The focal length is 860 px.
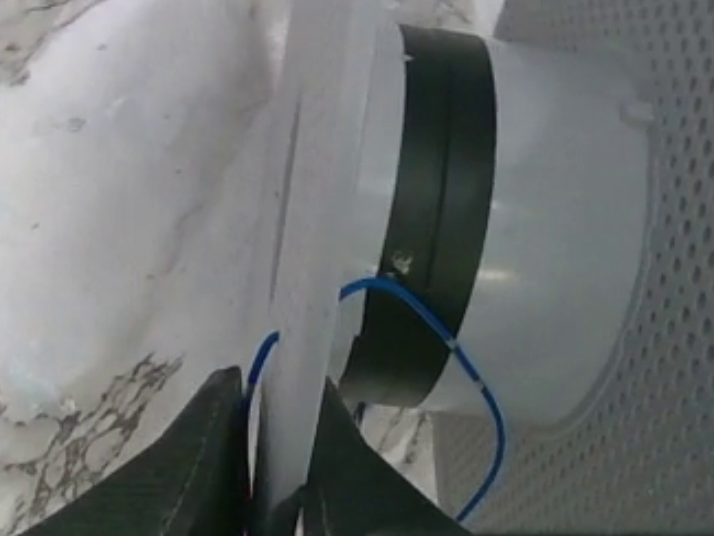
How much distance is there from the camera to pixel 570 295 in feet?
0.533

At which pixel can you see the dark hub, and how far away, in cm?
(433, 236), 15.7 cm

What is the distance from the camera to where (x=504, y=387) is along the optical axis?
0.173 meters

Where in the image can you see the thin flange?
[339,73]

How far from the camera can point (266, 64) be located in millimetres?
286

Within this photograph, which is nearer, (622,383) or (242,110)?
(622,383)

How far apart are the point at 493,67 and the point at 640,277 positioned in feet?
0.158

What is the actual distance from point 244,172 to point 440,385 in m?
0.134

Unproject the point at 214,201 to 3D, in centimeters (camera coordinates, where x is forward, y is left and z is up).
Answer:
(28.1, 4.7, 2.2)

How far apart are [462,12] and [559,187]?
6.53 inches

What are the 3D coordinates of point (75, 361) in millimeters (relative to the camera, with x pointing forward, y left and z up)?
(269, 89, -30)

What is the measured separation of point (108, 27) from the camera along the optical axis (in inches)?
10.58

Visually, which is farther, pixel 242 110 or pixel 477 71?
pixel 242 110

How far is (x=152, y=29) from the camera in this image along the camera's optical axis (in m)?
0.273

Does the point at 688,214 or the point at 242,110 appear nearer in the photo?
the point at 688,214

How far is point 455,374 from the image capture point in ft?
0.562

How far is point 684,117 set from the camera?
0.153m

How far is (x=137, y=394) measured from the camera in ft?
0.903

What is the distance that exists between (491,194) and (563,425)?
0.172ft
